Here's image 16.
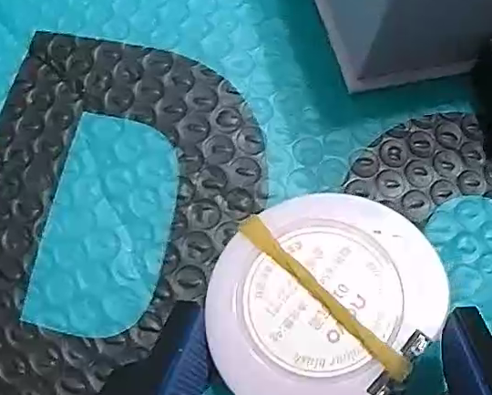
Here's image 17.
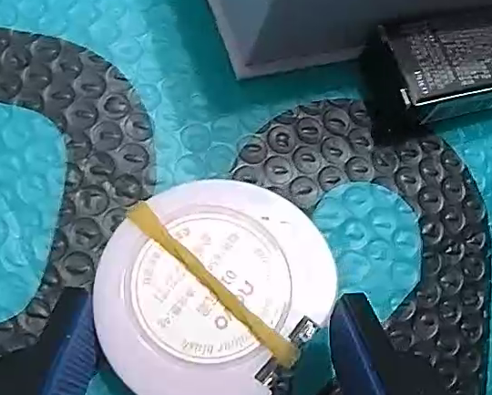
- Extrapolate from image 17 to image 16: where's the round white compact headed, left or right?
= right
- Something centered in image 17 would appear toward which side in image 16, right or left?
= right
